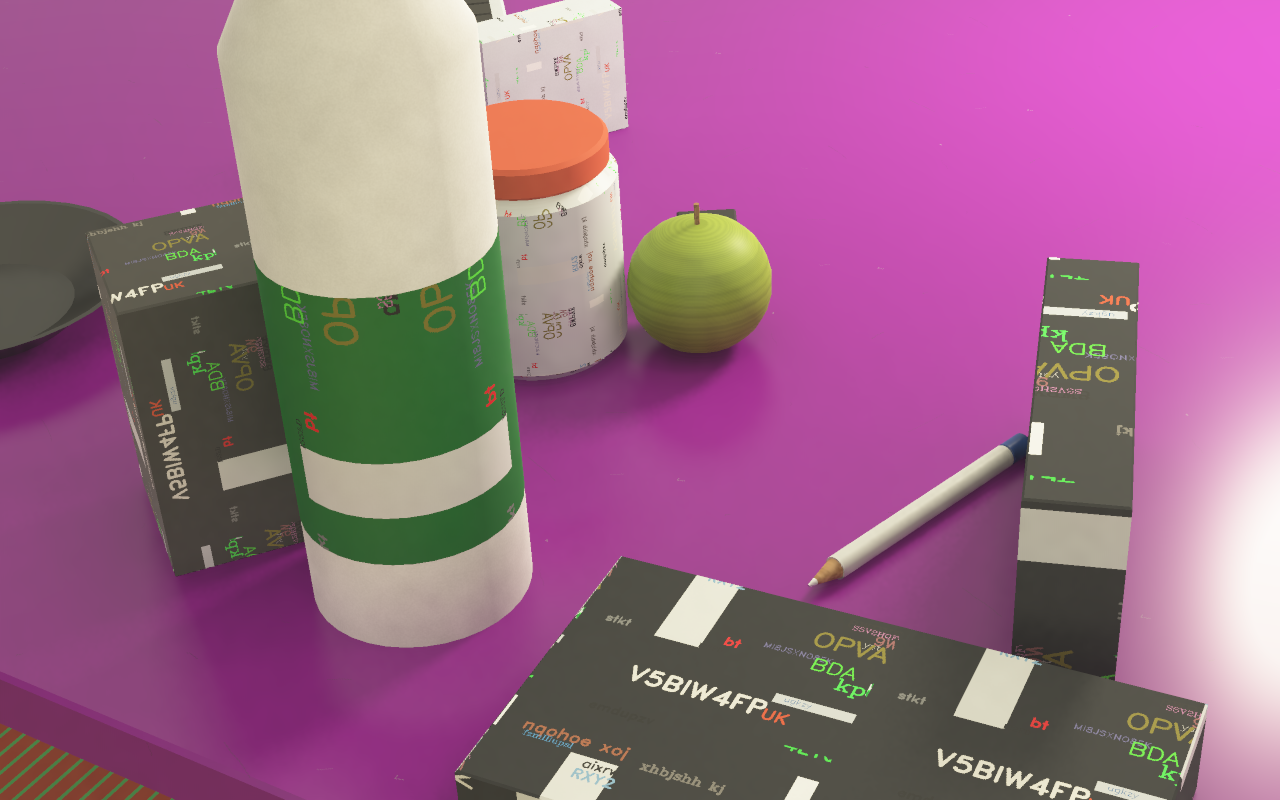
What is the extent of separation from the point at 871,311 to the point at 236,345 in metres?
0.329

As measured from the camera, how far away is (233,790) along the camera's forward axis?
2.341ft

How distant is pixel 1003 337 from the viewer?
0.928m

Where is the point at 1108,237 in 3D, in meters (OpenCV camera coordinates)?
(0.237, -0.082, 1.004)

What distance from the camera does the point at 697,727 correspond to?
0.658 meters

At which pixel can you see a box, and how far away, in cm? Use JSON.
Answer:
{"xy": [198, 382], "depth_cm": 76.6}

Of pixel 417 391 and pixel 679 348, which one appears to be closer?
pixel 417 391

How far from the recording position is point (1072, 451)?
27.45 inches

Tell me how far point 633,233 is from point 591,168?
16.2 cm

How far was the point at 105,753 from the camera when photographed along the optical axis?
748mm

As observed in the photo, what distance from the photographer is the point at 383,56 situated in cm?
63.7

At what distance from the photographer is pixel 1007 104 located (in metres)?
1.141

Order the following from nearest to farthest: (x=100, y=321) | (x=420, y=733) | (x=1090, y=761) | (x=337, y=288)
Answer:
(x=1090, y=761), (x=337, y=288), (x=420, y=733), (x=100, y=321)

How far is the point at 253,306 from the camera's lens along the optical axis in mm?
758

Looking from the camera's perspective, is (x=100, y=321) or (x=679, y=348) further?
(x=100, y=321)

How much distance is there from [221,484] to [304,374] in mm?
109

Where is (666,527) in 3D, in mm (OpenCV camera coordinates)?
(11, 53, 818)

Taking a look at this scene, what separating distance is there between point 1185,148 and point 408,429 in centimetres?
55.4
